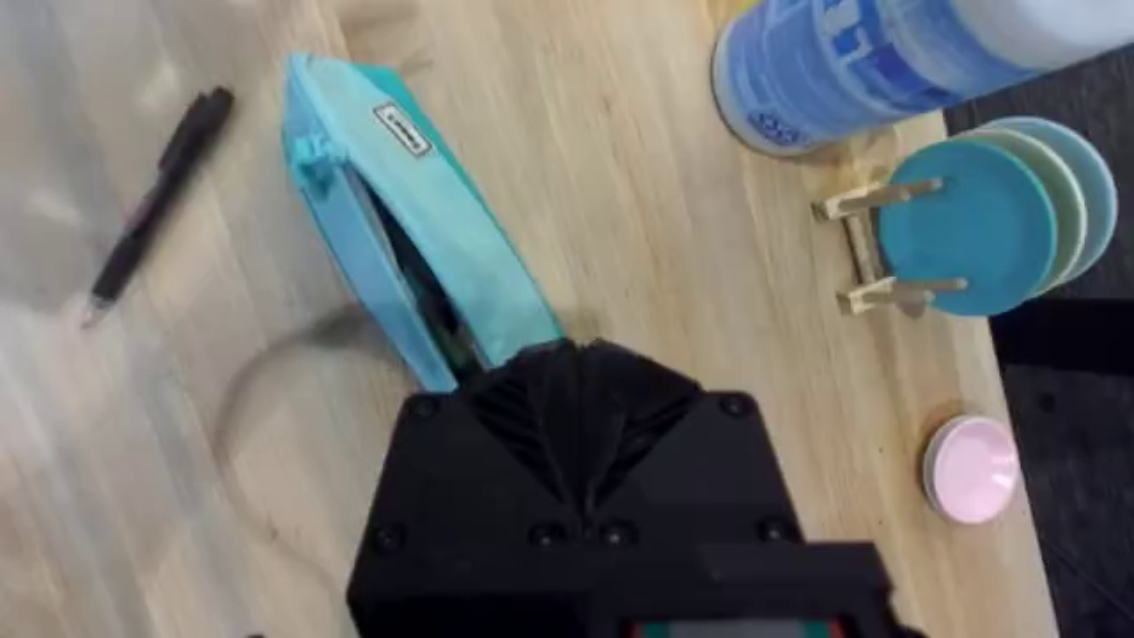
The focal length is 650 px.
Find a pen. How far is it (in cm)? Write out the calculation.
Pixel: (202, 123)
Opposite edges: (81, 323), (223, 87)
Size in the image = √((223 - 81)² + (323 - 87)²) = 275 px
True size ≈ 14.6 cm
Depth = focal length × true size / size in the image = 650 × 14.6 / 275 = 34.5 cm
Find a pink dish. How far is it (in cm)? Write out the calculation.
Pixel: (970, 470)
Opposite edges: (971, 415), (971, 523)
Size in the image = 523 - 415 = 108 px
True size ≈ 8.1 cm
Depth = focal length × true size / size in the image = 650 × 8.1 / 108 = 48.8 cm
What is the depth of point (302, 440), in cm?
37.3
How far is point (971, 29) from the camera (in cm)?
26.2
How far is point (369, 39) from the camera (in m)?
0.377
